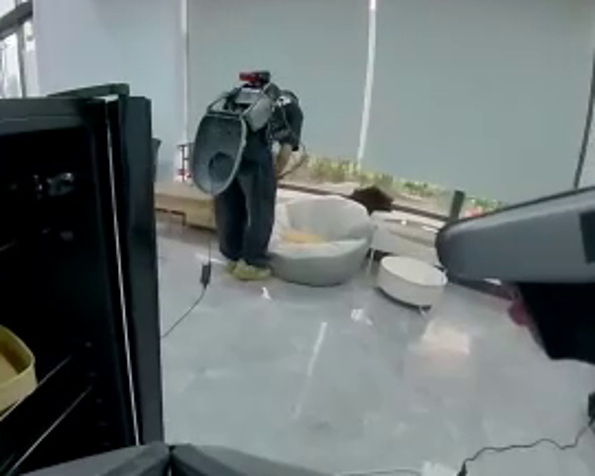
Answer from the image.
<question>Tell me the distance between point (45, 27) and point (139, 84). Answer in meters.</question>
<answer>1.76</answer>
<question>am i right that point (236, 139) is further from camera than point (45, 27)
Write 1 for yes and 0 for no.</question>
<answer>0</answer>
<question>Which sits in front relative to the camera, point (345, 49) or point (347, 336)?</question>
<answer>point (347, 336)</answer>
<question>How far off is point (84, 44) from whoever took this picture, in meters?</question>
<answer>3.03</answer>
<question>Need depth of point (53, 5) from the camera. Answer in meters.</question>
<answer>2.93</answer>
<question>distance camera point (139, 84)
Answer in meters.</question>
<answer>3.08</answer>
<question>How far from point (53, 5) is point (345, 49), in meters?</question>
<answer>3.42</answer>
